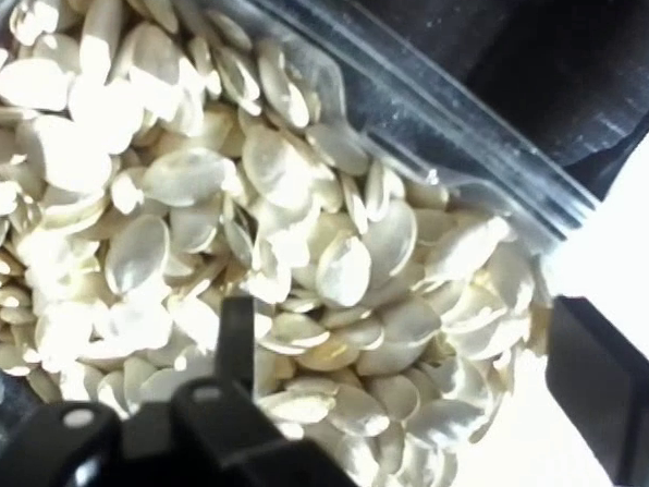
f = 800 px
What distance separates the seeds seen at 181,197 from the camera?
~18.2 cm.
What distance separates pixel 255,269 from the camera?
~18.9 cm.
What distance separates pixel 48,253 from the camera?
~18.2 cm.
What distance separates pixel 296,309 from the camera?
~19.7 cm.
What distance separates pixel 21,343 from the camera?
~19.6 cm.
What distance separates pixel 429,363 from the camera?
~21.8 cm.
